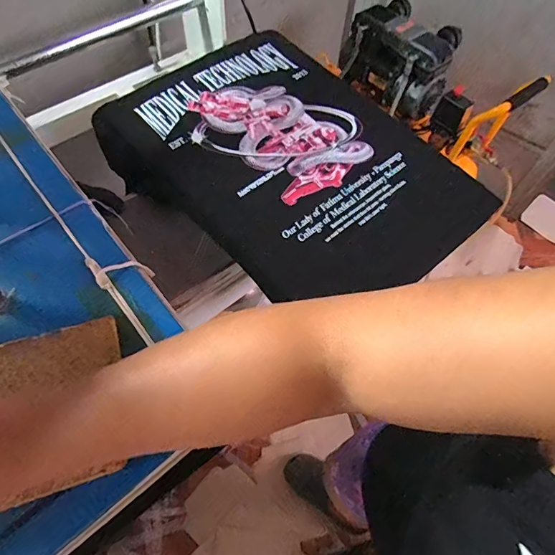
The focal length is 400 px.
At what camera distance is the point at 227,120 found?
0.711 meters

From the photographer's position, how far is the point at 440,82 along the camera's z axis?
3.201 ft

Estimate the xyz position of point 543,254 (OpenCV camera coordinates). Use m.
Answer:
(1.090, -0.096, 1.633)

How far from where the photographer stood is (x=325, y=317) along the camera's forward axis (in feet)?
0.825

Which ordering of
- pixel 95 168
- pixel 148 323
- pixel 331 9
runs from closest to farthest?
pixel 148 323
pixel 95 168
pixel 331 9

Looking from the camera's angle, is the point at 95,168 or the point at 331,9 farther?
the point at 331,9

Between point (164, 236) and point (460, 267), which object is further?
point (460, 267)

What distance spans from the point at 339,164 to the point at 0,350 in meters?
0.532

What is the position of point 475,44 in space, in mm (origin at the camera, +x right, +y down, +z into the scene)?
(692, -812, 1389)

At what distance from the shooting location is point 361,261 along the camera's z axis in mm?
582

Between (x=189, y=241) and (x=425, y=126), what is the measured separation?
2.528 ft

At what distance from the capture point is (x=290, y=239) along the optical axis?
1.968 feet

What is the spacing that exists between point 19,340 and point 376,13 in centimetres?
107.7

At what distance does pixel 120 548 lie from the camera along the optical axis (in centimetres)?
104.8

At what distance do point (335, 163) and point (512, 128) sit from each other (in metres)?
0.984

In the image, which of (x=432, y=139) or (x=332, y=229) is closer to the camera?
(x=332, y=229)

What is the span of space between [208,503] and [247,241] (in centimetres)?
91.8

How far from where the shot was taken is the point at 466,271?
1545 mm

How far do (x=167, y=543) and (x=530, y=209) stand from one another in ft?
5.928

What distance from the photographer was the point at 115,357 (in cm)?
36.7

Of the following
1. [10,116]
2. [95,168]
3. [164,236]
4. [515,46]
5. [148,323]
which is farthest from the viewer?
[515,46]

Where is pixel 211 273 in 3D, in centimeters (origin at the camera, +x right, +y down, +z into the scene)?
(-10.6, -0.6, 63.8)

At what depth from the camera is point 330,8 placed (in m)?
1.434
